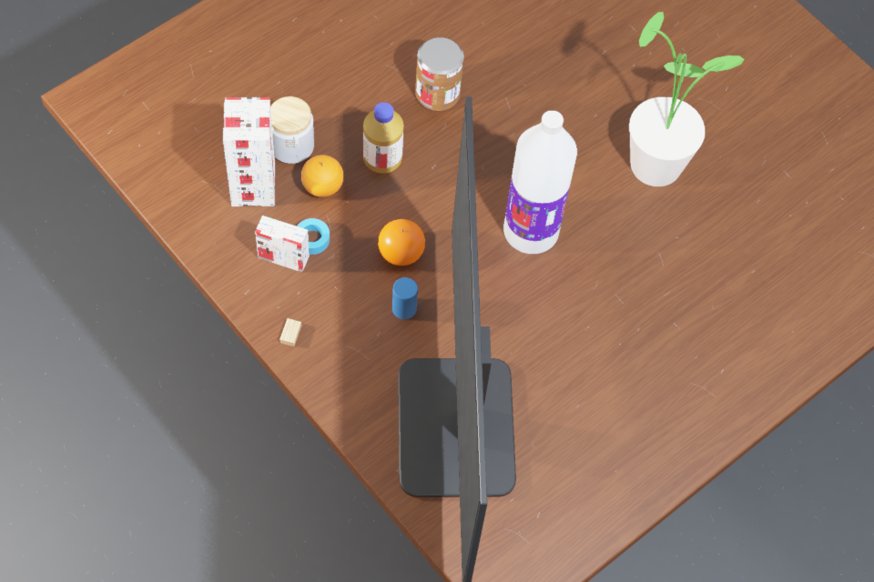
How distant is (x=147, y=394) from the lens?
3.085 meters

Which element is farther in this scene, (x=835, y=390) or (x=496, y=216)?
(x=835, y=390)

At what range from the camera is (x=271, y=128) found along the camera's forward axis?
8.174 ft

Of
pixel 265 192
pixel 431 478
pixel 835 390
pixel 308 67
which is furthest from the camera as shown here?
pixel 835 390

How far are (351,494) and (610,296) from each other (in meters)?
0.750

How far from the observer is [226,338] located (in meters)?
3.148

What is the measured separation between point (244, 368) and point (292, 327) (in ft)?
2.264

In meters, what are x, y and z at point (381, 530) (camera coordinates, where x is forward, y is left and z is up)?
(2.978, 0.103, -0.441)

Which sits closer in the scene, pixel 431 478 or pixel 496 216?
pixel 431 478

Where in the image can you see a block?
(290, 332)

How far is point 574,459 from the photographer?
2.386 meters

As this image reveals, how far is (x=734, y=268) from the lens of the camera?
2.550 metres

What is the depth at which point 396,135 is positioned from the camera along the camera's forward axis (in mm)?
2526

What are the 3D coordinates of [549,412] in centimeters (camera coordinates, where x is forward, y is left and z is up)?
(242.0, -16.8, -18.2)

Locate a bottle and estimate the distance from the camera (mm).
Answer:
(540,185), 2368 mm

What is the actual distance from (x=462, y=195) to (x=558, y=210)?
0.984ft

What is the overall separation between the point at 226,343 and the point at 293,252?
72.3cm

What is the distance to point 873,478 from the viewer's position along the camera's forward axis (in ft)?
10.075

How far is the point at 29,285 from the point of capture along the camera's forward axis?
3.183 metres
